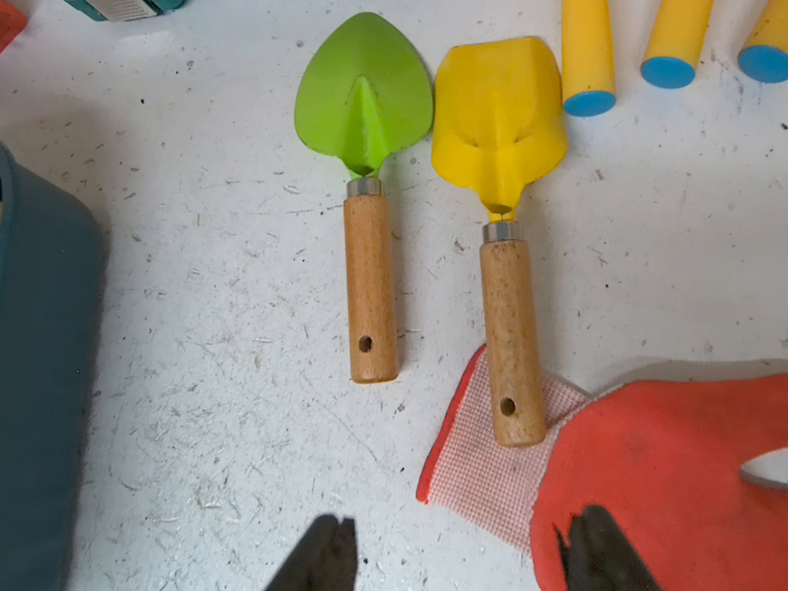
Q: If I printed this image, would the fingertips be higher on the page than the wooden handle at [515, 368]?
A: No.
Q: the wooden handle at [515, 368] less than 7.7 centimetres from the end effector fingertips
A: No.
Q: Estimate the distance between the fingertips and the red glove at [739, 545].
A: Approx. 14.9 centimetres.
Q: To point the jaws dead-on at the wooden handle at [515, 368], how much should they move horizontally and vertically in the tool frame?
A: Right by 2.6 centimetres, then down by 4.3 centimetres.
